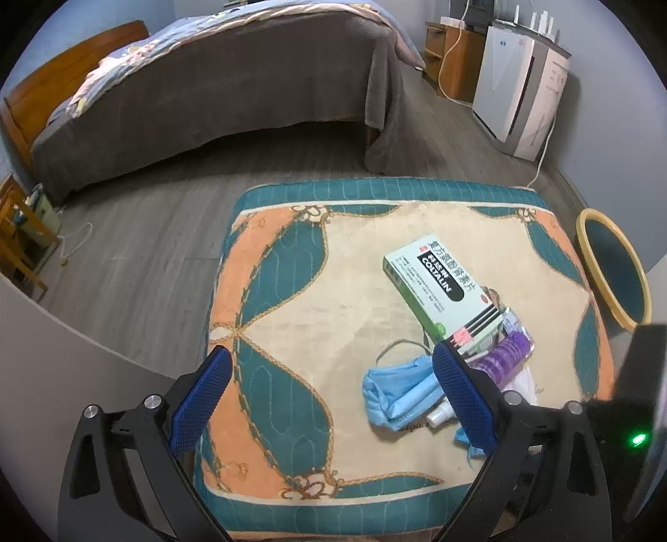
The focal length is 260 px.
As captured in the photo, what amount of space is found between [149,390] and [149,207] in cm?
72.5

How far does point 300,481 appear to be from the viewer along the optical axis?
16.3 cm

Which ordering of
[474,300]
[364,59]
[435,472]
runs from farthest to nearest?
[364,59] > [474,300] > [435,472]

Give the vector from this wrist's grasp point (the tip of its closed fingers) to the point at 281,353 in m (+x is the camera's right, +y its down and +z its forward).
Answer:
(-0.049, 0.038, 0.096)

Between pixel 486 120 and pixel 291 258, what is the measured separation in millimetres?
1192

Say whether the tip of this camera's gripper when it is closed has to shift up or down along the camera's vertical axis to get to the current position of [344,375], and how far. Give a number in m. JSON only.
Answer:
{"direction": "down", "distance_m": 0.054}

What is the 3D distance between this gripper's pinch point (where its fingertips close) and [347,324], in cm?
11.3

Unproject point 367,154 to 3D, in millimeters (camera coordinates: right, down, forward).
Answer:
(98, -358, 697)

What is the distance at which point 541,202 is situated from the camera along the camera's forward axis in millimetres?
323

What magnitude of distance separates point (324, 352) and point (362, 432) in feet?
0.265

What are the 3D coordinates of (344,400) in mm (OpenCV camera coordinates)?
(9, 109, 205)

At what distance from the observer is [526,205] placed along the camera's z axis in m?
0.313

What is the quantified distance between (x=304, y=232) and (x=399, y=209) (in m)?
0.123

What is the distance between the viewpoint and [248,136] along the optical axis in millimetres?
877

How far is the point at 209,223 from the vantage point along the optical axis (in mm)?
636

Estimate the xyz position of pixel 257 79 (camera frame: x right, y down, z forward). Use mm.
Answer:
(-210, -537, 526)

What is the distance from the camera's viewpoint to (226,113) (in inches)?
24.01

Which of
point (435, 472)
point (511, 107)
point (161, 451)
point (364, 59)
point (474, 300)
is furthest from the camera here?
point (511, 107)

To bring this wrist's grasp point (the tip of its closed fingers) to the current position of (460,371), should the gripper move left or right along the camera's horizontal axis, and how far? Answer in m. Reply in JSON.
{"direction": "right", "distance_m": 0.048}

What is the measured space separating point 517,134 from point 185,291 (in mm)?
1290

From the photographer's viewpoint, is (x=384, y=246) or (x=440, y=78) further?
(x=440, y=78)

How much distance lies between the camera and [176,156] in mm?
851

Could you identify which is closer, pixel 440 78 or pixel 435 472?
pixel 435 472

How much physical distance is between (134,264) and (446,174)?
99.5 centimetres

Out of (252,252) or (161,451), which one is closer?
(161,451)

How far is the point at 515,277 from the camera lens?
262 millimetres

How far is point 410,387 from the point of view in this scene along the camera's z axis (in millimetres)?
188
